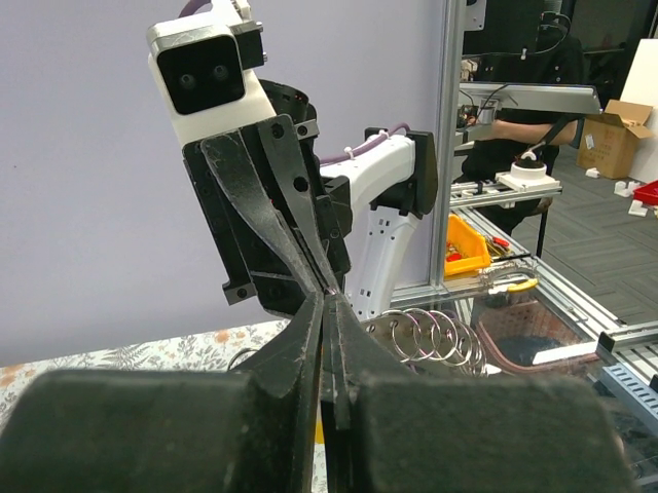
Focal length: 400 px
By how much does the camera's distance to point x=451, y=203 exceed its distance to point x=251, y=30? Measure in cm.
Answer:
110.2
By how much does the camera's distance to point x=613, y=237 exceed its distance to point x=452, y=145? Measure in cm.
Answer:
206.8
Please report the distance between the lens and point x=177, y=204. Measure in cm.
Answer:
76.1
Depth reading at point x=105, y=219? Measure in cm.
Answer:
74.7
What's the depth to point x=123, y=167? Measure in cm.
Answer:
71.2
